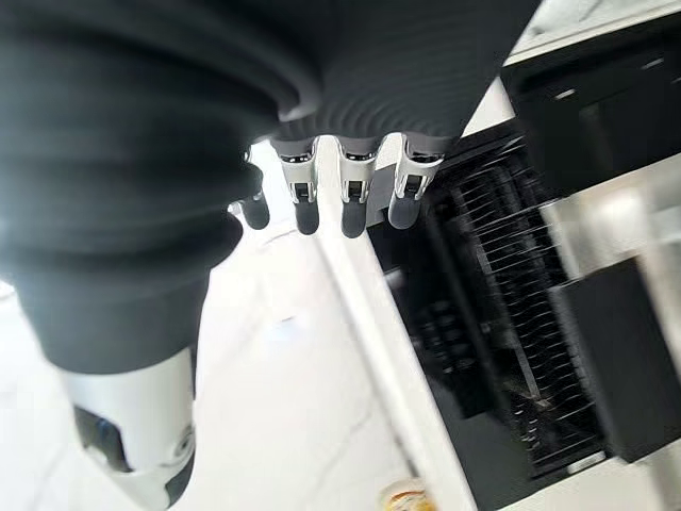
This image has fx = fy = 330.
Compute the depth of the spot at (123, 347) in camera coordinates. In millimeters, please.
roughly 65 millimeters
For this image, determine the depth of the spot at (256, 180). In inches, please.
roughly 2.9 inches
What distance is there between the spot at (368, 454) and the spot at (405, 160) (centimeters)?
roughly 86.5 centimeters
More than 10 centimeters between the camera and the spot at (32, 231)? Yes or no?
no
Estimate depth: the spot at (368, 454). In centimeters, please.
roughly 84.3 centimeters
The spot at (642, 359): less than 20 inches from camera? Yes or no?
yes
